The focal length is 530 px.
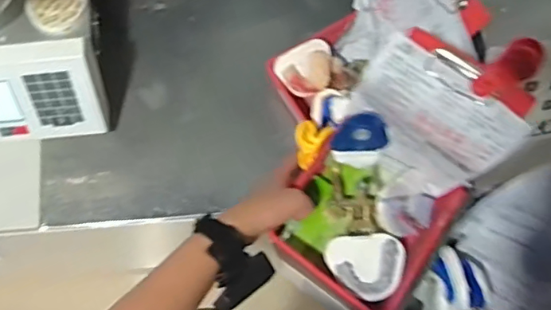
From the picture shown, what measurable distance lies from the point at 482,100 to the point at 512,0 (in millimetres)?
419

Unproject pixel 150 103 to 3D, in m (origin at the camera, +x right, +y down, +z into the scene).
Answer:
(-0.188, -0.076, 0.773)

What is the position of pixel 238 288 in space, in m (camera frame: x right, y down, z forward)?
(-0.039, 0.134, 0.525)

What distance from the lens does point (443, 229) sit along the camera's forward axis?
22.35 inches

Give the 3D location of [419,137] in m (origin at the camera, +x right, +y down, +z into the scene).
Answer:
(0.147, -0.018, 0.571)

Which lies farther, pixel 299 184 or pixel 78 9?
pixel 78 9

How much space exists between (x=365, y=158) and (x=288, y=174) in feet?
0.299

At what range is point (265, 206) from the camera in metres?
0.538

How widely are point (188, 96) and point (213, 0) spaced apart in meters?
0.174

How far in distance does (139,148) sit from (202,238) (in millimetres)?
310

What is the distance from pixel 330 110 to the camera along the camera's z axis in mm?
724

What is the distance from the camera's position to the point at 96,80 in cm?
68.3

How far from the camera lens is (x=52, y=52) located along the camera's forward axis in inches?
25.30

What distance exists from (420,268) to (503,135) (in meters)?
0.159

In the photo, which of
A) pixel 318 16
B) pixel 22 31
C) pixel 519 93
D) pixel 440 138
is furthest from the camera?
pixel 318 16

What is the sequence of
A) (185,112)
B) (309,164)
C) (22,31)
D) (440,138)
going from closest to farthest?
1. (440,138)
2. (309,164)
3. (22,31)
4. (185,112)

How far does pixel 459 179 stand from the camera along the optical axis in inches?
23.10

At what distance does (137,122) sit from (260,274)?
13.17 inches

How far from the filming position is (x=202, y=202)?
74.0cm

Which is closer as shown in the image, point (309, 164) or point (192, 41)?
point (309, 164)

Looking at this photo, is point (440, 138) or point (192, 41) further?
point (192, 41)

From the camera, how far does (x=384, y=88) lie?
53.5 cm

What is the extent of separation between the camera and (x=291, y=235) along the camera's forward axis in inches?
23.64
